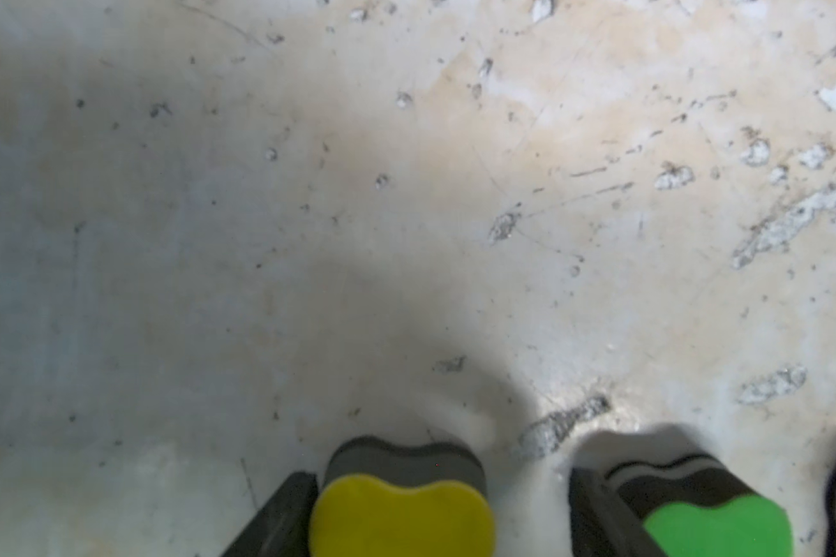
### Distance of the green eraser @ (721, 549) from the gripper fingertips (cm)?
6.2 cm

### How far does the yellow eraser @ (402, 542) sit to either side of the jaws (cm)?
0.9 cm to the left

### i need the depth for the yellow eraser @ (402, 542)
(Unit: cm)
8.2 cm

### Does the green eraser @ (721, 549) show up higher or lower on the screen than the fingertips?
lower

